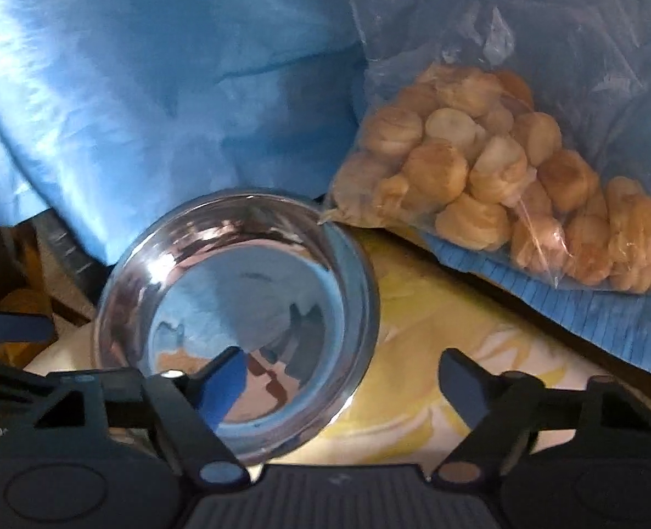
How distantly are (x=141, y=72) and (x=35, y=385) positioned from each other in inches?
6.89

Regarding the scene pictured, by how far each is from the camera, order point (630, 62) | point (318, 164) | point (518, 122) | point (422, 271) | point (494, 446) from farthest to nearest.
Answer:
1. point (318, 164)
2. point (422, 271)
3. point (518, 122)
4. point (630, 62)
5. point (494, 446)

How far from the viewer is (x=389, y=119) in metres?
0.188

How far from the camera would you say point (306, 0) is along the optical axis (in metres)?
0.183

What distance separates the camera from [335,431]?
0.189 meters

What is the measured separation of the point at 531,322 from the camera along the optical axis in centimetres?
17.5

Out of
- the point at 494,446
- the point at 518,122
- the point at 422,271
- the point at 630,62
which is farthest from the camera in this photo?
the point at 422,271

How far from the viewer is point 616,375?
0.149m

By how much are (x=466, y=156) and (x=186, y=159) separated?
164 millimetres

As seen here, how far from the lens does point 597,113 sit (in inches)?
5.68

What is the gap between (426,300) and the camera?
19.9cm

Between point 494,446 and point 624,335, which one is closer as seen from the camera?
point 494,446

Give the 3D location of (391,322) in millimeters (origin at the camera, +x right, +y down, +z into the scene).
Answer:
(33, 29, 201)

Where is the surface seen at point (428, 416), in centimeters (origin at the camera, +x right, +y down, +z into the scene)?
(4.7, 7.1, 17.6)

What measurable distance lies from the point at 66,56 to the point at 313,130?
15.9 cm

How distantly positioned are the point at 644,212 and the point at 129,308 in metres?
0.259

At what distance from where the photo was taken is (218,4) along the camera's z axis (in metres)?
0.172

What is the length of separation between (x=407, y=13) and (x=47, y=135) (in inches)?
7.49

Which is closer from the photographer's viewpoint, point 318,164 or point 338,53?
point 338,53

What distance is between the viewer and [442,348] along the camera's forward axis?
18.6 centimetres

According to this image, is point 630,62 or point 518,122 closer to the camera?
point 630,62

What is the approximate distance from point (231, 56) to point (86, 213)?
0.385 ft

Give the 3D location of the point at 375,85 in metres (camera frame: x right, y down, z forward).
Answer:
(0.026, -0.095, 0.200)
